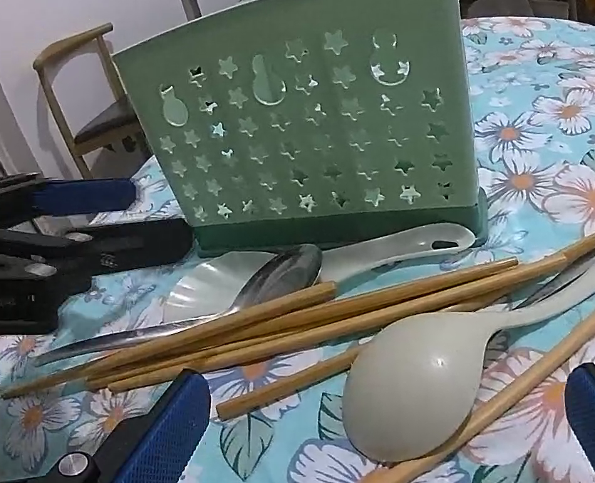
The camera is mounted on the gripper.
the green perforated utensil holder near x=311, y=115 camera range (millimeters):
204
the beige ladle spoon near x=425, y=387 depth (from camera) (millimeters):
137
measured depth of the pale flat scoop near x=388, y=248 (millimeters):
214
closer one (the wooden chair near x=107, y=122, the point at x=184, y=432):
point at x=184, y=432
the point at x=316, y=86 depth (from camera) (millimeters):
195
straight-line distance the wooden chair near x=107, y=122 to the green perforated utensil holder near x=311, y=115 (millimeters):
1161
